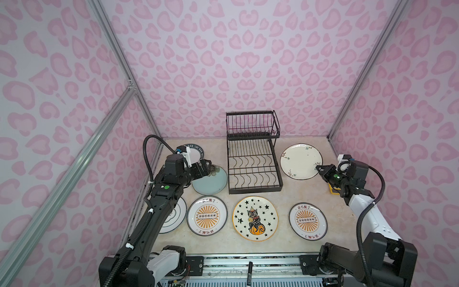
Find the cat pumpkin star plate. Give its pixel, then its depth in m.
(255, 218), 0.873 m
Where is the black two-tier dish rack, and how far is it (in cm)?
(254, 165), 106.3 cm
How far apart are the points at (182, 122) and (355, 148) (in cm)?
106.4
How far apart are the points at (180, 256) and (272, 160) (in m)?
0.69
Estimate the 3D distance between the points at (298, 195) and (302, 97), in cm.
55.8
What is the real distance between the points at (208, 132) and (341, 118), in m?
0.86
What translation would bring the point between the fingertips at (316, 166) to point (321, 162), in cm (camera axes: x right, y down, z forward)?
2.2, -2.1, -0.3
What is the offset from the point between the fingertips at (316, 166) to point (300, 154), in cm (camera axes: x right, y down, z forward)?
-5.1, -6.0, 7.7
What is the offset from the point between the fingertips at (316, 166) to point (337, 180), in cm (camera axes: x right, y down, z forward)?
2.1, 4.5, -13.6
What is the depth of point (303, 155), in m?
0.92
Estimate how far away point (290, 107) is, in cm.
109.2
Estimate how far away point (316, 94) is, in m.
1.02
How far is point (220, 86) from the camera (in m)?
0.99
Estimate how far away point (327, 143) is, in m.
1.21
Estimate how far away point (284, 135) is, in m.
1.26
